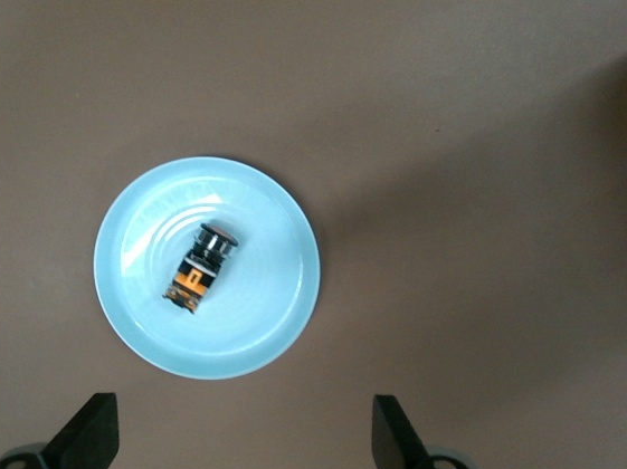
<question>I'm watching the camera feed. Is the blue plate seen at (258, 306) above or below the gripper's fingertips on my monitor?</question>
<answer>In the image, the blue plate seen at (258, 306) is above the gripper's fingertips.</answer>
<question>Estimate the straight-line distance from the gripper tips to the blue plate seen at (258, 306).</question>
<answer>Distance from the claw tips to the blue plate is estimated at 208 mm.</answer>
